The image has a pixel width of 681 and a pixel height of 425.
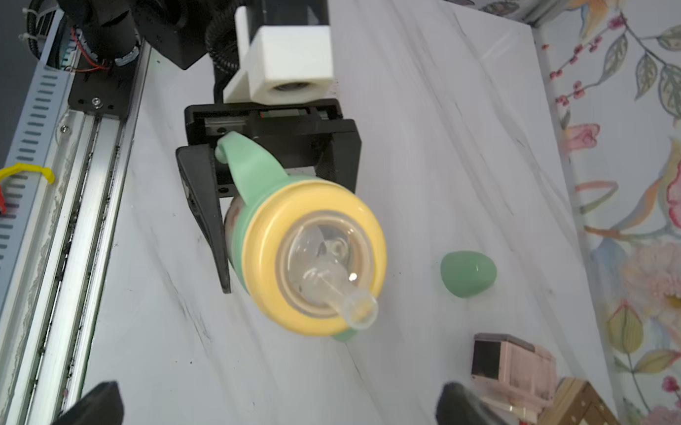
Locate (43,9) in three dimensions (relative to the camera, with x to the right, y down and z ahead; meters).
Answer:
(-0.399, -0.256, 0.379)

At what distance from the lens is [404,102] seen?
1.881 ft

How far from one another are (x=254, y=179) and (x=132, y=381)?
0.303 metres

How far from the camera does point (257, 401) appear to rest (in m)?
0.357

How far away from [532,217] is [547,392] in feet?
0.842

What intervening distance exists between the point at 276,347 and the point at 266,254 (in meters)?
0.303

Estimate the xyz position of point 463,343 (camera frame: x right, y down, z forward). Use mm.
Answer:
(158, 165, 483)

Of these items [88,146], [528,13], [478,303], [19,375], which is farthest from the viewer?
[528,13]

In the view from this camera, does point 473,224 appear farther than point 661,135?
No

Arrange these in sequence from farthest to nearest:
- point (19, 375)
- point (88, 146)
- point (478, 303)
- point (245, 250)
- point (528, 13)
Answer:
1. point (528, 13)
2. point (478, 303)
3. point (88, 146)
4. point (19, 375)
5. point (245, 250)

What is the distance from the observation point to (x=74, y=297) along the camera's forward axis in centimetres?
31.0

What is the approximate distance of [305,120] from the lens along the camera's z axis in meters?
0.209

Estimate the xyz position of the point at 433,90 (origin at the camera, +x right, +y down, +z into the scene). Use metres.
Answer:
(0.149, -0.194, 0.606)

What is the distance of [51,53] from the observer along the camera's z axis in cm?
36.7

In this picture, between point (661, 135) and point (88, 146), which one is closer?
point (88, 146)

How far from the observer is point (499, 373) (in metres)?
0.434

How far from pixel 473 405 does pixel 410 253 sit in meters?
0.408

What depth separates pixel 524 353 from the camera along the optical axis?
44.4cm

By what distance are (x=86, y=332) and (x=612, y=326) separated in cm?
75.6

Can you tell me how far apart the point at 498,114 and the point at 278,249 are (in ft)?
2.059

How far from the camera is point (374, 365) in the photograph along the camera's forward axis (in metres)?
0.424

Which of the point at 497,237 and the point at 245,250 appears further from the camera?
the point at 497,237

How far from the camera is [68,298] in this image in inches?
12.12
